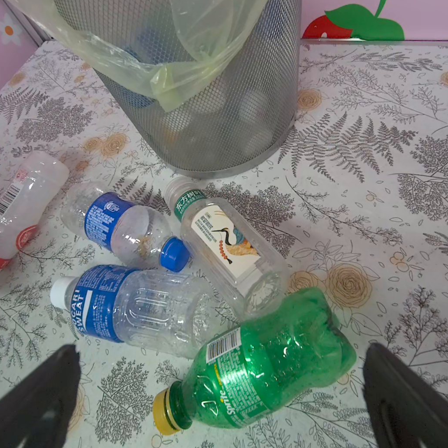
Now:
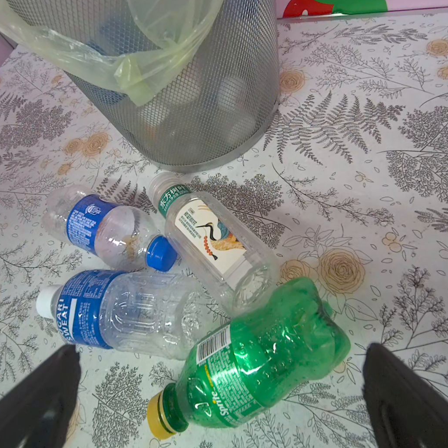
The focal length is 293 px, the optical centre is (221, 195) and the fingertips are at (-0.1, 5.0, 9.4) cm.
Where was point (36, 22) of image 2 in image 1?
[81, 27]
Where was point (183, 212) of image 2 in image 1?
[199, 216]
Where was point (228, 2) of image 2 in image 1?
[260, 23]
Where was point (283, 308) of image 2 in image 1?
[292, 316]
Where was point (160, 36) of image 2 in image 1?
[196, 49]
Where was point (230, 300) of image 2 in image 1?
[241, 304]
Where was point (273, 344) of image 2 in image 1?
[283, 348]
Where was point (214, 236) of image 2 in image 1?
[229, 241]
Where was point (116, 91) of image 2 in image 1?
[146, 96]
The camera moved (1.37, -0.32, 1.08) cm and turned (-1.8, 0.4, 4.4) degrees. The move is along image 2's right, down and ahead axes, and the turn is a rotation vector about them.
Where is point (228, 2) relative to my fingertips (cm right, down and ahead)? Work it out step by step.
In image 1: (260, 23)
Lens distortion: small
Without the rotation = (260, 23) rotated by (1.8, -0.4, -4.4) degrees = (245, 8)
Disparity in x = 245 − 228 = 17 px
Pixels from centre = 245 − 221 = 24 px
Depth = (focal length × move right − pixels from centre × move ahead) ÷ disparity = (293 × 1.37 − 24 × 1.08) ÷ 17 = (401.41 − 25.92) ÷ 17 = 375.49 ÷ 17 = 22.1 cm
Right of the camera ≈ 0.5 cm
Down from the camera ≈ -13.6 cm
From the fingertips = (right, down, depth) − fingertips = (0.5, -13.6, 22.1) − (-0.1, 5.0, 9.4) = (0.6, -18.6, 12.7) cm
If I closed now, would that point be between the fingertips? no
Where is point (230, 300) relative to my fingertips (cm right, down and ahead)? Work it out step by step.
In image 1: (241, 304)
Lens distortion: small
Without the rotation = (241, 304) rotated by (1.8, -0.4, -4.4) degrees = (247, 292)
Disparity in x = 247 − 230 = 17 px
Pixels from centre = 247 − 221 = 26 px
Depth = (focal length × move right − pixels from centre × move ahead) ÷ disparity = (293 × 1.37 − 26 × 1.08) ÷ 17 = (401.41 − 28.08) ÷ 17 = 373.33 ÷ 17 = 22.0 cm
Right of the camera ≈ 0.7 cm
Down from the camera ≈ 7.3 cm
From the fingertips = (right, down, depth) − fingertips = (0.7, 7.3, 22.0) − (-0.1, 5.0, 9.4) = (0.8, 2.3, 12.6) cm
If I closed now, would that point be between the fingertips? no
